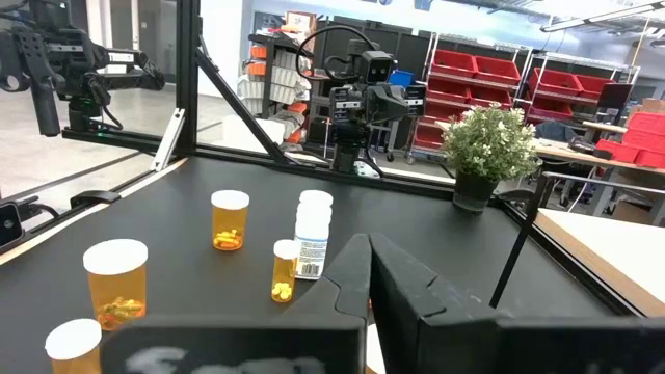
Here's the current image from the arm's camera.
Determine the lateral and vertical displacement of the end effector required to align it with the round white cap at 116,256 in the end effector's frame.
A: 19.2 centimetres to the right, 9.5 centimetres up
B: 19.2 centimetres to the right, 9.5 centimetres down
C: 19.2 centimetres to the left, 9.5 centimetres up
D: 19.2 centimetres to the left, 9.5 centimetres down
D
How far does the arm still need to advance before the fingertips are even with the round white cap at 116,256?
A: 6.6 centimetres
B: 14.4 centimetres
C: 31.5 centimetres
B
